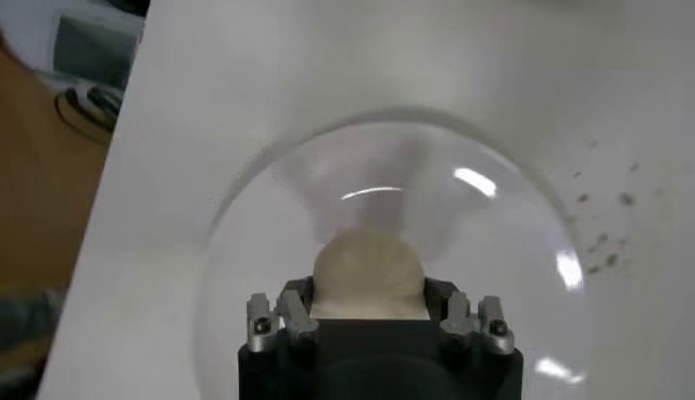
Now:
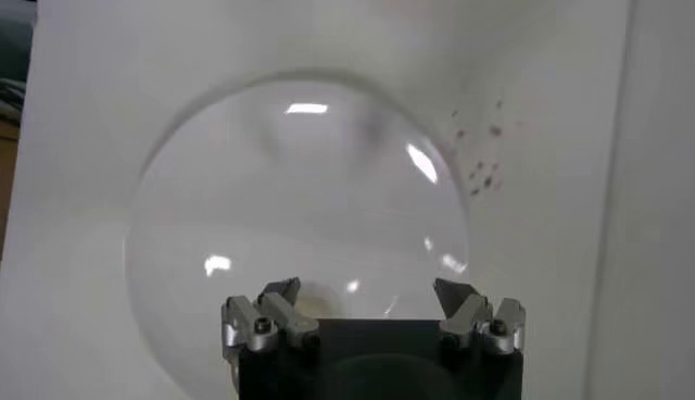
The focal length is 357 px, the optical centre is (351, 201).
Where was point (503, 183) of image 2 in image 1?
[631, 261]
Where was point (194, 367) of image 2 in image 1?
out of view
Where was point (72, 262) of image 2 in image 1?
[137, 304]
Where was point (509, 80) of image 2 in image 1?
[649, 140]
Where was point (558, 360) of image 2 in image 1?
out of view
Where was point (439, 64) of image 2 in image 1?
[563, 116]
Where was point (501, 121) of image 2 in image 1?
[635, 188]
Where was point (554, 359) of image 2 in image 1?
out of view
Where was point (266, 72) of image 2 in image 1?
[365, 112]
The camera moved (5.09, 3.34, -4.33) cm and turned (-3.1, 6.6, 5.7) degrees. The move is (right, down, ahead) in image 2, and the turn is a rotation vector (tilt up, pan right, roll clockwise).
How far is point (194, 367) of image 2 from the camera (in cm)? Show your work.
In image 1: out of view, so can't triangulate
Estimated depth ~ 33.1 cm
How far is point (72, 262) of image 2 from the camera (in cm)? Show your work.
In image 1: (137, 304)
Lens distortion: small
With the camera's turn undone = (137, 304) rotated by (3.1, -6.6, -5.7) degrees = (92, 315)
Disparity in y = 315 - 262 = 53 px
Pixels from centre = 315 - 201 = 114 px
Depth = (focal length * move down - pixels from centre * move ahead) / disparity = (357 * 3.34 - 114 * (-4.33)) / 53 = (1192.38 - (-493.62)) / 53 = 1686 / 53 = 31.8 cm
